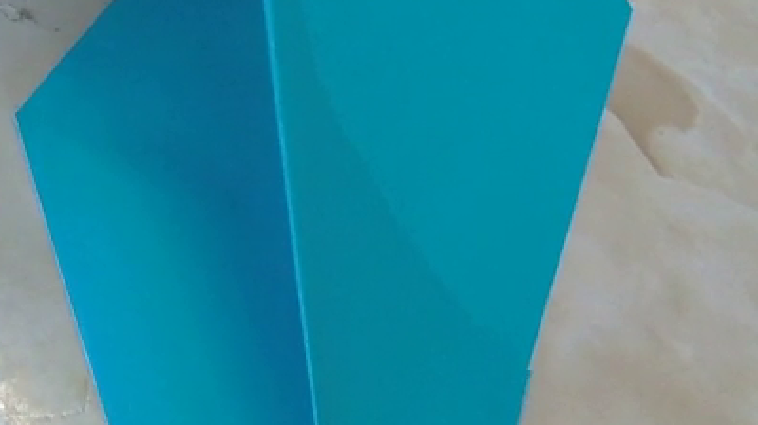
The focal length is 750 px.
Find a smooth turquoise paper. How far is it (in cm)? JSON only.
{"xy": [422, 59], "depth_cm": 15.3}
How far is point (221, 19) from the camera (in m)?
0.146
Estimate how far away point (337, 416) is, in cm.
11.8
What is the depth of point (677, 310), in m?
0.147
